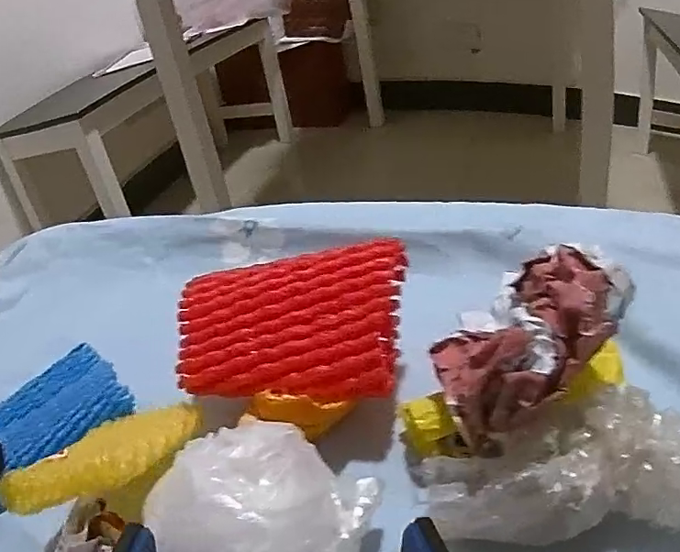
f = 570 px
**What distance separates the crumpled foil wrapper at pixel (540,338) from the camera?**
15 cm

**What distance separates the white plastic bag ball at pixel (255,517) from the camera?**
13 cm

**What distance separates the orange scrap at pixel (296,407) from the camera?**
19 cm

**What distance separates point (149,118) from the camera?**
163 cm

